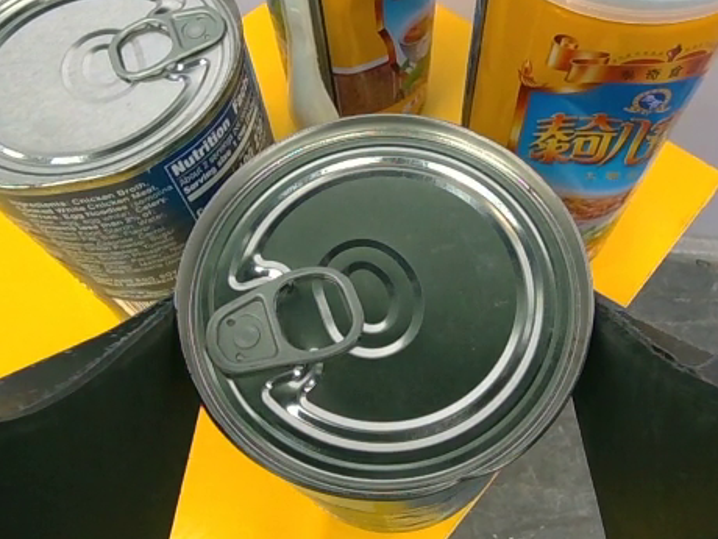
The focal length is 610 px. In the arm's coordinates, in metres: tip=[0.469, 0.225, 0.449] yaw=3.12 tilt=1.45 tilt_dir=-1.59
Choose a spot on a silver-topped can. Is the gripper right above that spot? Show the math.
Silver-topped can: pixel (89, 88)
Spot straight below the gripper: (385, 303)
Offset right in the picture ≈ -0.076 m
Offset up in the picture ≈ 0.050 m
Picture right, in the arm's axes = (cos(yaw), sin(yaw)) = (cos(3.12), sin(3.12)) = (-1.000, 0.022)
Picture up, in the arm's axes = (-sin(yaw), cos(yaw)) = (-0.022, -1.000)
Move = offset right × picture right + offset up × picture up = -0.076 × (-1.000, 0.022) + 0.050 × (-0.022, -1.000) = (0.075, -0.052) m
Goal = tip + move = (0.469, 0.225) + (0.075, -0.052) = (0.544, 0.173) m
Length of the move = √(0.075² + (-0.052)²) = 0.091 m
Lined up (within 0.02 m)? 0.091 ≥ 0.02, so no
